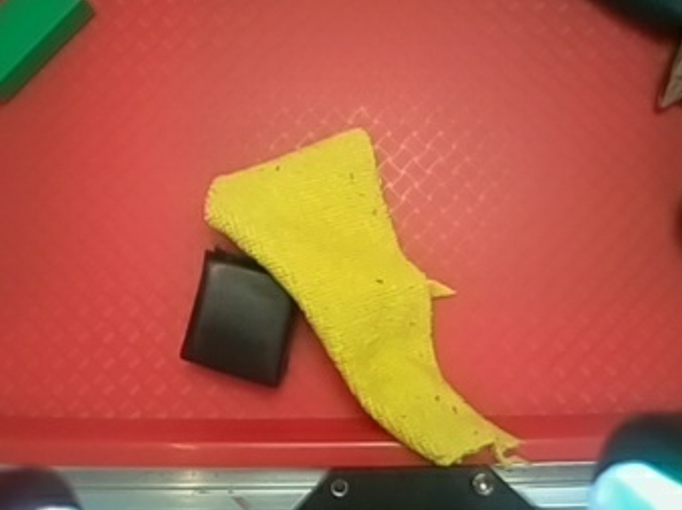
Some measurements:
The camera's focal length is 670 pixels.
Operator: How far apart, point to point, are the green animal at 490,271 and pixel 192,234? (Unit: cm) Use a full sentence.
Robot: I don't see the green animal anywhere in the frame.
